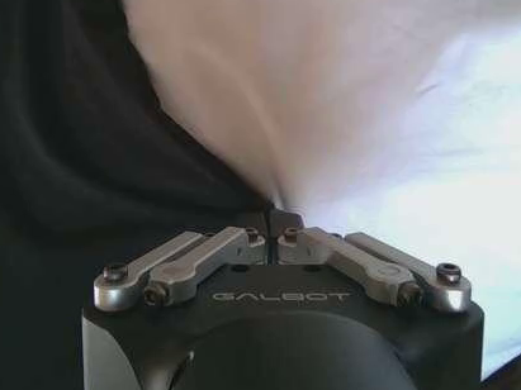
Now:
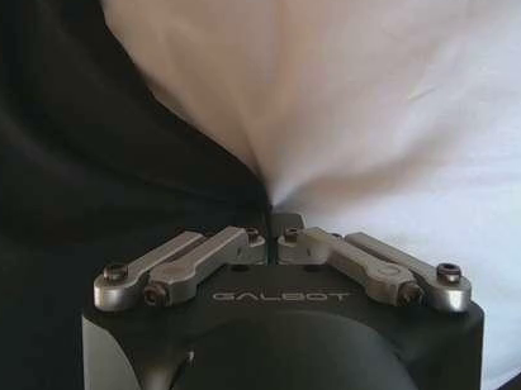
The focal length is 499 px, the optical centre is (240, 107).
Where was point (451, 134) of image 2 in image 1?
[457, 128]
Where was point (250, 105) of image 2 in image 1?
[267, 102]
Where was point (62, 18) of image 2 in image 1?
[90, 21]
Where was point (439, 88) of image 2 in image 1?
[445, 84]
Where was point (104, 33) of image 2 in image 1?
[130, 35]
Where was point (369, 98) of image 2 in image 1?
[379, 95]
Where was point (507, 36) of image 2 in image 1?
[510, 35]
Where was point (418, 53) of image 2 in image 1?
[425, 52]
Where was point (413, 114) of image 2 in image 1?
[421, 110]
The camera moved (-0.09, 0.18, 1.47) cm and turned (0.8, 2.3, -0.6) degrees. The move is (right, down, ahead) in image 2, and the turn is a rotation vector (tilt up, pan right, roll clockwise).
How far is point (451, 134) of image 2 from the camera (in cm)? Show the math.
In image 1: (457, 128)
Lens distortion: small
Without the rotation = (457, 128) rotated by (-0.8, -2.3, 0.6) degrees = (433, 137)
Shift in x = 433 - 451 = -18 px
Pixels from centre = 433 - 240 = 193 px
Depth = (focal length * move right - pixels from centre * move ahead) / shift = (499 * (-0.09) - 193 * 1.47) / (-18) = (-44.91 - 283.71) / (-18) = -328.62 / (-18) = 18.3 cm
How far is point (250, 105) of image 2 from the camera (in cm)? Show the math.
In image 1: (267, 102)
Lens distortion: small
Without the rotation = (267, 102) rotated by (-0.8, -2.3, 0.6) degrees = (247, 109)
Shift in y = 109 - 105 = 4 px, too small to triangulate
Depth ≈ 21.4 cm
